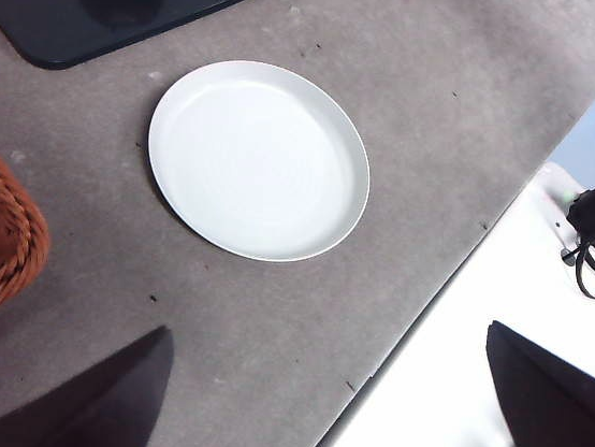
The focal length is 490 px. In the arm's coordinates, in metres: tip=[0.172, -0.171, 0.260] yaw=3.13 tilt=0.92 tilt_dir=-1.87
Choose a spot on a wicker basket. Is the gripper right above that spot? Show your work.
Wicker basket: pixel (14, 232)
Going straight down, the gripper lands at: (209, 436)
Offset right in the image ≈ -0.125 m
Offset up in the image ≈ 0.093 m
Image right, in the arm's axes = (cos(yaw), sin(yaw)) = (cos(3.13), sin(3.13)) = (-1.000, 0.012)
Image up, in the arm's axes = (-sin(yaw), cos(yaw)) = (-0.012, -1.000)
Move = offset right * image right + offset up * image up = -0.125 * (-1.000, 0.012) + 0.093 * (-0.012, -1.000) = (0.124, -0.095) m
Goal = tip + move = (0.172, -0.171) + (0.124, -0.095) = (0.296, -0.266) m
Distance to move = sqrt(0.124^2 + (-0.095)^2) = 0.156 m
Lined up (within 0.02 m)? 0.156 >= 0.02, so no
